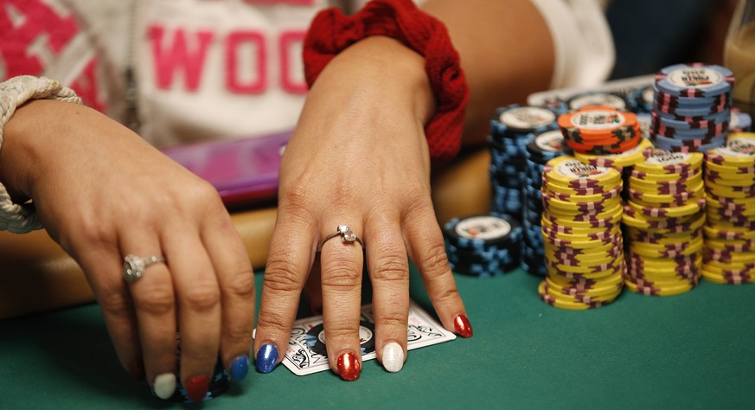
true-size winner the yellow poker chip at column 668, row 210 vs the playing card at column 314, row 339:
playing card
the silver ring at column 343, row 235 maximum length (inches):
0.7
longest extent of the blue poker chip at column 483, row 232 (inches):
1.7
